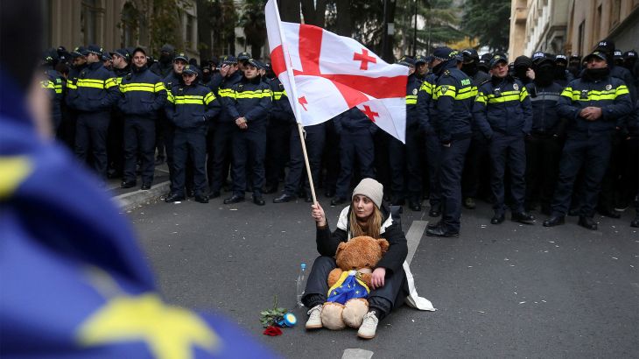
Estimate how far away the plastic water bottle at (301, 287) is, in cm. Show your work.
Edge pixels: (302, 262), (298, 307)
Actual size ≈ 37.5 cm
Size in the image = √((302 - 298)² + (307 - 262)²) = 45 px
Focal length ≈ 690 px
Distance = focal length · actual size / size in the image = 690 · 37.5 / 45 = 575.0 cm
